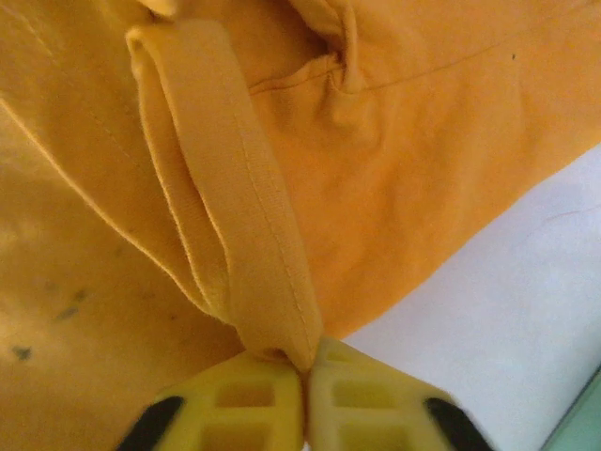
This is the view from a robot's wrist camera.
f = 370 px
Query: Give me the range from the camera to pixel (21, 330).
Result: 102 millimeters
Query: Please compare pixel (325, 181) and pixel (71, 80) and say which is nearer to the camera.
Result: Pixel (71, 80)
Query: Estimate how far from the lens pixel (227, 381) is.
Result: 70 millimeters
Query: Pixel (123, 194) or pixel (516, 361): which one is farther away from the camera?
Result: Pixel (516, 361)
